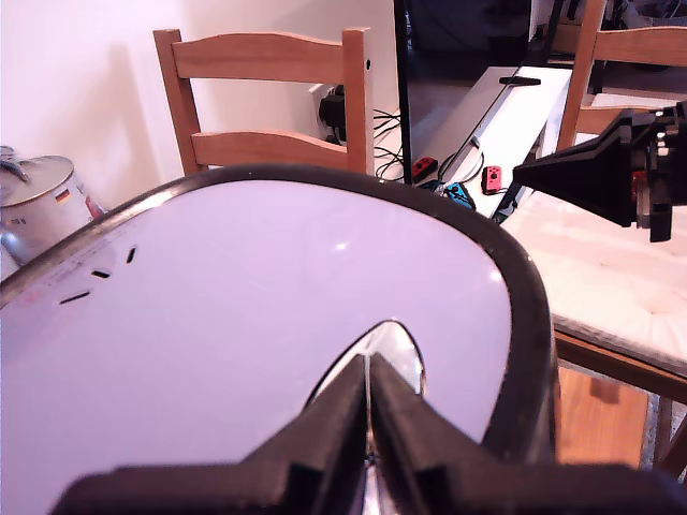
**Question:** So how far away from us is point (418, 487) in this picture?
[A] 36 millimetres [B] 73 millimetres
**Answer:** [B]

**Question:** Camera-to-point (309, 491) range?
[A] 66 millimetres [B] 37 millimetres
**Answer:** [A]

**Question:** depth check: point (334, 467) beyond point (252, 468)?
[A] No [B] Yes
**Answer:** [B]

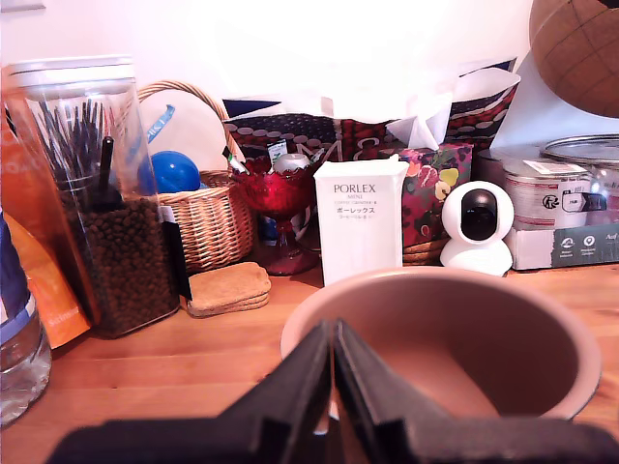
**Question:** So how far away from us is point (324, 351) in this picture?
[A] 110 millimetres [B] 24 millimetres [C] 51 millimetres [D] 237 millimetres
**Answer:** [A]

**Question:** Camera-to-point (334, 352) range?
[A] 204 millimetres [B] 645 millimetres [C] 114 millimetres [D] 362 millimetres
**Answer:** [C]

**Question:** depth check: point (378, 377) beyond point (487, 426)?
[A] Yes [B] No
**Answer:** [A]

